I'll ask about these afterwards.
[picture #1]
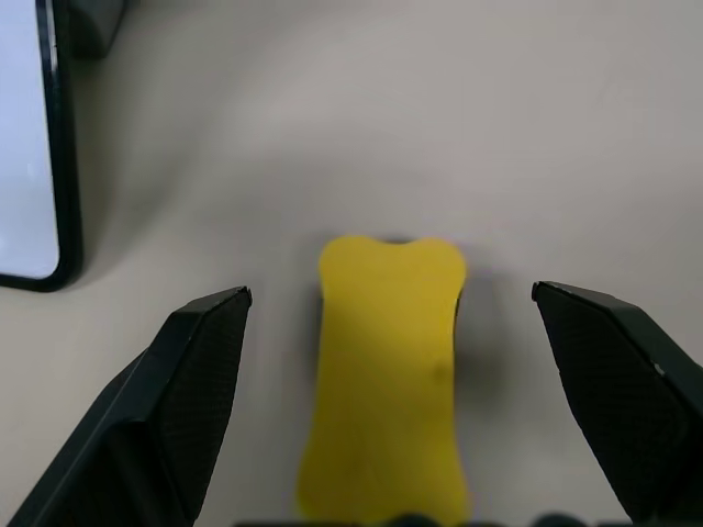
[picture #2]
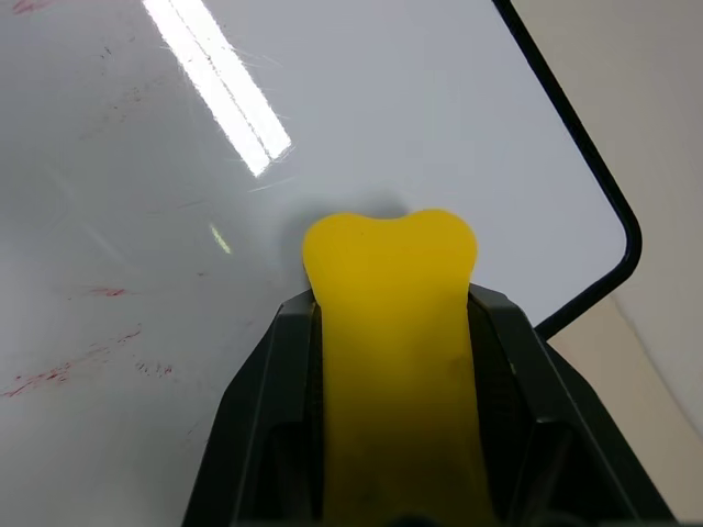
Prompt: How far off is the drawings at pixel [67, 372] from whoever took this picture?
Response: 0.091 m

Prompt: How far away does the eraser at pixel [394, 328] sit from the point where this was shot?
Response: 0.082 m

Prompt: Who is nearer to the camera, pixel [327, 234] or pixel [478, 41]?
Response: pixel [327, 234]

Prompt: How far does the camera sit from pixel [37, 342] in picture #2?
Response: 0.090 m

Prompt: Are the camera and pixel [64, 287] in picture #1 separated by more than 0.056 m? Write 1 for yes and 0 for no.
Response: 1

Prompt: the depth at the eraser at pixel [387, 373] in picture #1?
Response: 0.092 m

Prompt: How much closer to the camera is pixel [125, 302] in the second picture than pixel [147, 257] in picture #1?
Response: 0.025 m

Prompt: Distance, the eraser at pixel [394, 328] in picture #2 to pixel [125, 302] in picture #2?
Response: 0.059 m

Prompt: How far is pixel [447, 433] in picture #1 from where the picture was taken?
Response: 0.089 m

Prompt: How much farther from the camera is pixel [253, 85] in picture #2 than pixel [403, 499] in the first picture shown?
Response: 0.020 m

